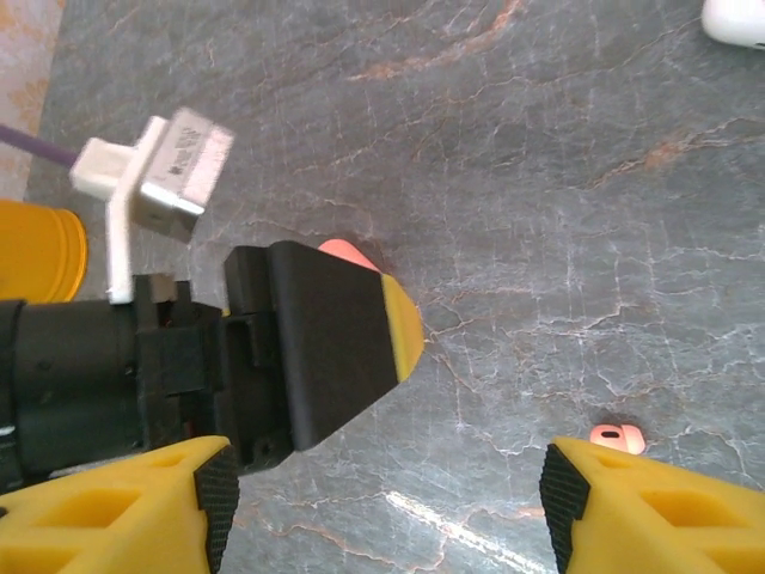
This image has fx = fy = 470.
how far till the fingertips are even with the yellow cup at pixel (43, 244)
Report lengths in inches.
about 11.2 inches
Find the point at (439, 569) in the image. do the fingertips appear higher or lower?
higher
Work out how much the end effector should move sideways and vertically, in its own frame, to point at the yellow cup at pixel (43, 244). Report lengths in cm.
left by 28.2 centimeters / down by 6.5 centimeters
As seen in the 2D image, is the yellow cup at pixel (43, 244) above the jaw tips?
yes
